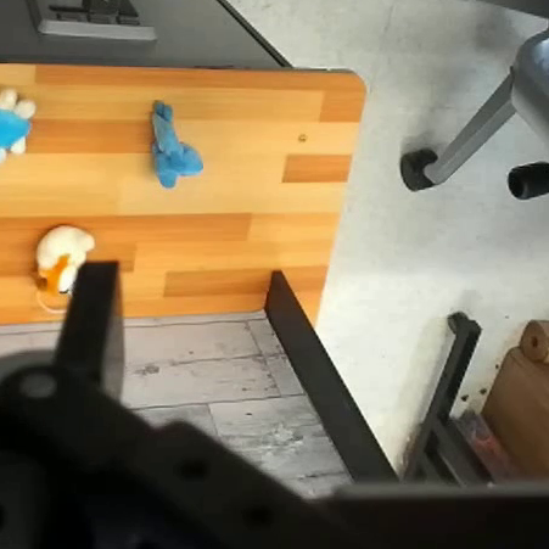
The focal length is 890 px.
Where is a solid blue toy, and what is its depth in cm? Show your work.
Location: (177, 160)
Edge pixels: (152, 116), (183, 175)
Apparent size = √((183 - 152)² + (175 - 116)²) = 67 px
Real size ≈ 5.8 cm
Distance = focal length × real size / apparent size = 890 × 5.8 / 67 = 77.0 cm
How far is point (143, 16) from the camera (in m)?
0.872
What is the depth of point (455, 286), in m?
1.664
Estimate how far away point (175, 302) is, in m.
0.850
